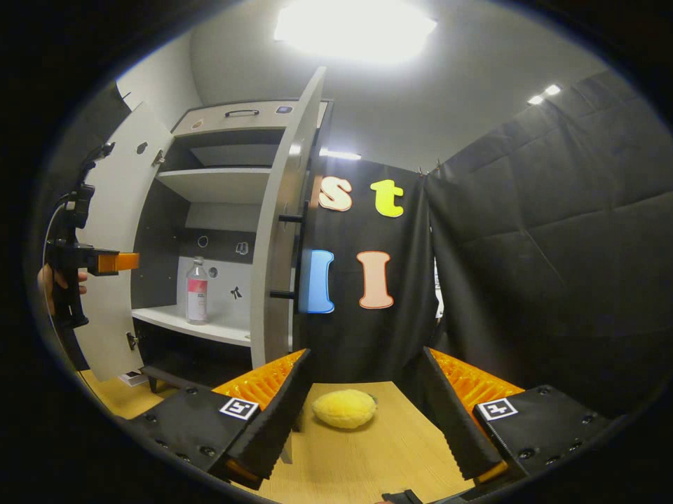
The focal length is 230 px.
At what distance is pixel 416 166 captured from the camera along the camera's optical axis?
138.4cm

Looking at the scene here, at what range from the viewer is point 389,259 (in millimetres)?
1036

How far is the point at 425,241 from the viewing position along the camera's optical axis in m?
1.078

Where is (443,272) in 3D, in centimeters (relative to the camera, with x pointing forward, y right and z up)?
(95.4, 49.8, -11.0)

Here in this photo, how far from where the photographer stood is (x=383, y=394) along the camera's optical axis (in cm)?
75.8

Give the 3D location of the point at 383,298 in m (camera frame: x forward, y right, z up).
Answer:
(0.988, 0.211, -0.244)

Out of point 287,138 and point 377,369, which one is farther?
point 377,369

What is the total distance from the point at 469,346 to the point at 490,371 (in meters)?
0.153

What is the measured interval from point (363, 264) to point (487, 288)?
0.546m

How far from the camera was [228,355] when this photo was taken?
25.38 inches

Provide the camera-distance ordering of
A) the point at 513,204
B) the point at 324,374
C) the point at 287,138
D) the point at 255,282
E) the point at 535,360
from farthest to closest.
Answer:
the point at 324,374
the point at 513,204
the point at 535,360
the point at 287,138
the point at 255,282

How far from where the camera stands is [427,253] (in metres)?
1.060

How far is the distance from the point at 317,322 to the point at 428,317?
543mm

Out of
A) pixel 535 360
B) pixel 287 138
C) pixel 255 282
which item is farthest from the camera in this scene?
pixel 535 360

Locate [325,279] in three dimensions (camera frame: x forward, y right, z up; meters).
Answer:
(0.886, -0.045, -0.125)

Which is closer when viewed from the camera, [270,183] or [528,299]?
[270,183]

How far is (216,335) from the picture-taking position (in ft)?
1.470

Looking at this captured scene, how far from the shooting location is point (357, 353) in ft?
3.002

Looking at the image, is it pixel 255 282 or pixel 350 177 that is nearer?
pixel 255 282

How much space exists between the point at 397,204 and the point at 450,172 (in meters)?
0.348

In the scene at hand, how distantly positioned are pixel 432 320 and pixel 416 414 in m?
0.558

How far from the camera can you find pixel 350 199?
3.473 ft

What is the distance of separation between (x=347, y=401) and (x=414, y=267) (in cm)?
76.0
